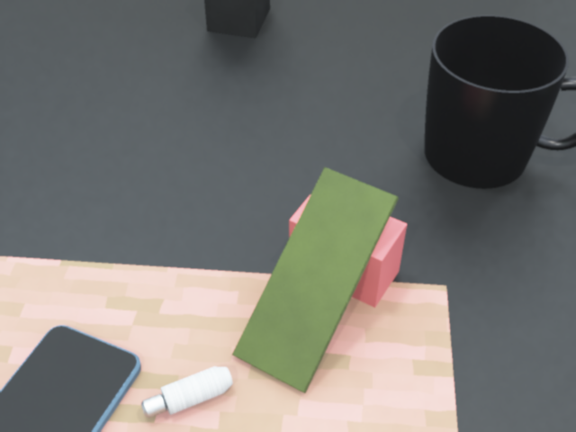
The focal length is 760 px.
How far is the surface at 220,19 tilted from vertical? roughly 0°
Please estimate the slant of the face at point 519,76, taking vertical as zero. roughly 4°
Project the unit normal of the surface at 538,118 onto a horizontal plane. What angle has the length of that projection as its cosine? roughly 4°
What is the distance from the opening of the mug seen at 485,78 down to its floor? roughly 94 mm
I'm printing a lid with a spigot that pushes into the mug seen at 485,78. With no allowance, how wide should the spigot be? roughly 94 mm
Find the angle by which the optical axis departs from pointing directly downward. roughly 43°
